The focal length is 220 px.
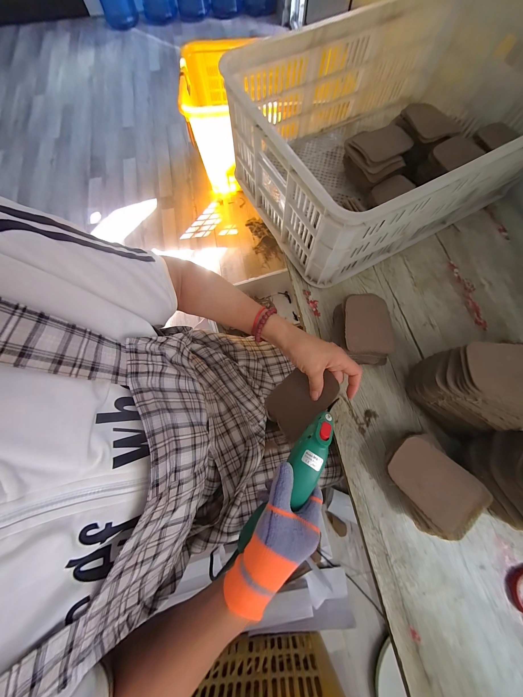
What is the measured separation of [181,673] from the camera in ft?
0.730

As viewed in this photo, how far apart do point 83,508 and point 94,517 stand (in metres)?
0.010

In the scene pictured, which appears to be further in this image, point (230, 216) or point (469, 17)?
point (230, 216)

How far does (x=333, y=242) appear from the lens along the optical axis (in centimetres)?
37.0

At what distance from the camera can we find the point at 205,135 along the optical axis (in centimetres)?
111.6

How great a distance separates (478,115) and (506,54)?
4.21 inches

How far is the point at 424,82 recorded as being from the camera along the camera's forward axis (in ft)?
2.145

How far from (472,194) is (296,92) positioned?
45.8 cm

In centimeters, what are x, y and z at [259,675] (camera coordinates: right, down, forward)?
(-0.4, 84.7, 58.0)

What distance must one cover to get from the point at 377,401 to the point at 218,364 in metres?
0.321

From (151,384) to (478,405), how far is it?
443mm

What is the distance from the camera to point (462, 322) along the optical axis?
48.5 cm

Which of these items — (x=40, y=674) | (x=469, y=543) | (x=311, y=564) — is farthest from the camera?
(x=311, y=564)

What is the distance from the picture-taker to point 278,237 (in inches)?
21.76

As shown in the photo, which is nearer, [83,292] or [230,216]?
[83,292]

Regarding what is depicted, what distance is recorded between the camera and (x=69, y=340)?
16.4 centimetres

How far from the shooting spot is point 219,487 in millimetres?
335

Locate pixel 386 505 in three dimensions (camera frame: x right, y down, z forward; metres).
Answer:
(0.214, 0.271, 0.386)

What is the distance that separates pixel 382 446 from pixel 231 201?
1527 mm

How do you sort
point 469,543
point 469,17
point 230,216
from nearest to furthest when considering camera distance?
point 469,543
point 469,17
point 230,216

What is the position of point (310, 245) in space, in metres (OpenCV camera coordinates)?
(0.093, -0.195, 0.427)

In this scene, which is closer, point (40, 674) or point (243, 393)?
point (40, 674)

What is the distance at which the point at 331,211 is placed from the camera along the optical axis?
1.065 ft
